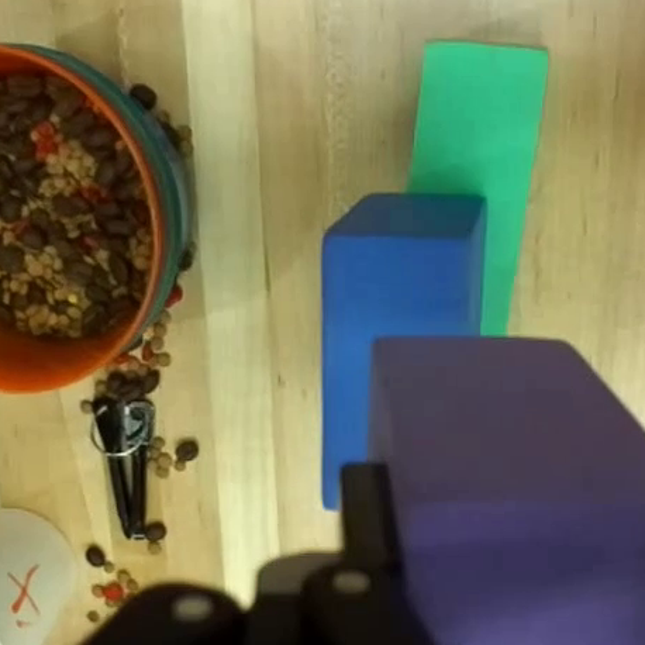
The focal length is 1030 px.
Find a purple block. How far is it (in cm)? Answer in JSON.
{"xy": [551, 509], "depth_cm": 12.6}
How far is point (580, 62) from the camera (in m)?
0.366
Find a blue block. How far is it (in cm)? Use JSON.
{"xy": [407, 244], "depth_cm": 24.8}
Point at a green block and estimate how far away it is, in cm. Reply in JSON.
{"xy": [482, 79], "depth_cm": 30.2}
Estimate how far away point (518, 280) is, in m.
0.397
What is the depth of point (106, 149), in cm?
36.4
